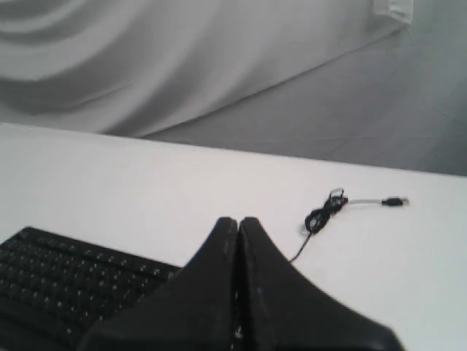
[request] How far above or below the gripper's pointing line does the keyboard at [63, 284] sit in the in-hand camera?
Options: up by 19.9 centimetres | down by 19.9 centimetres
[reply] down by 19.9 centimetres
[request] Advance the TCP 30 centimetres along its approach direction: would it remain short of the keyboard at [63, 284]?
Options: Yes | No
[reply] No
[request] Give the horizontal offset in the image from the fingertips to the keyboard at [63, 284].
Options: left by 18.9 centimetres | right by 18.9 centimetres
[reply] left by 18.9 centimetres
